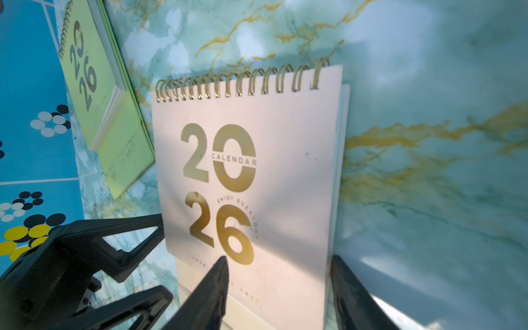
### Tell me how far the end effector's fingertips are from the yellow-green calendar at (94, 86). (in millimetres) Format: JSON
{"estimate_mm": 286}

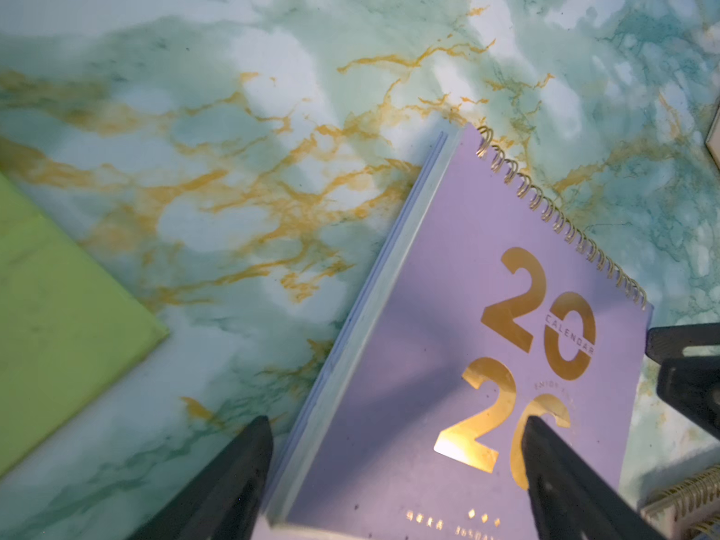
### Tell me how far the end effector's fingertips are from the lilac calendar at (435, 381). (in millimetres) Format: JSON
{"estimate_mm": 24}

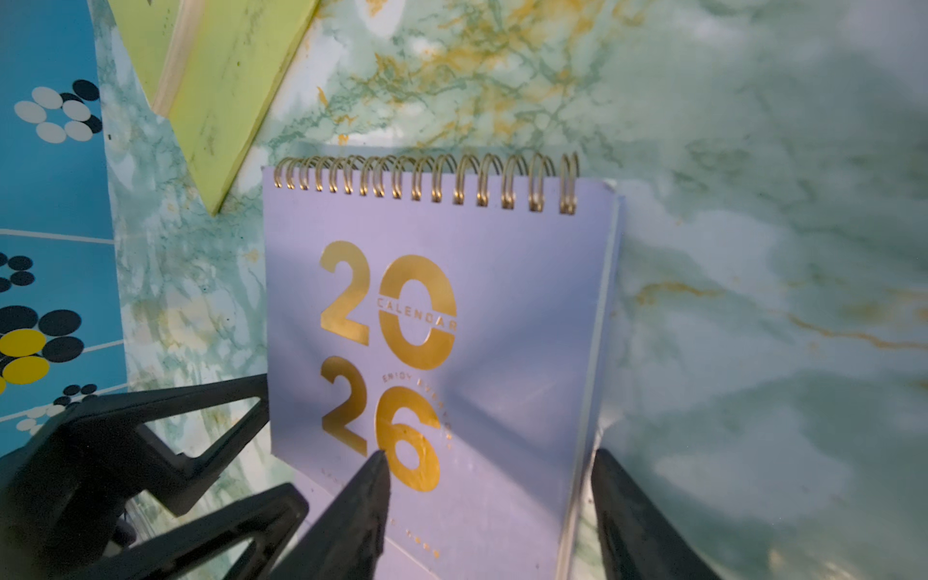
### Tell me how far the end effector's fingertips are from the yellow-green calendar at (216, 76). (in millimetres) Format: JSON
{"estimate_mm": 235}

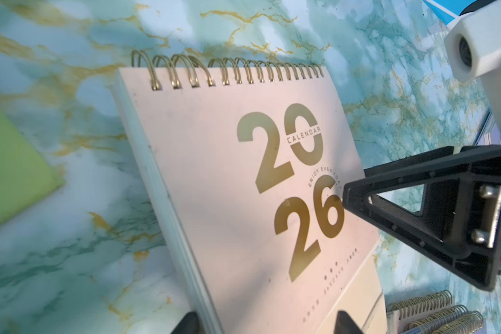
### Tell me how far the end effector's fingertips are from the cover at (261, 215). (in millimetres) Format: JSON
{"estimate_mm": 45}

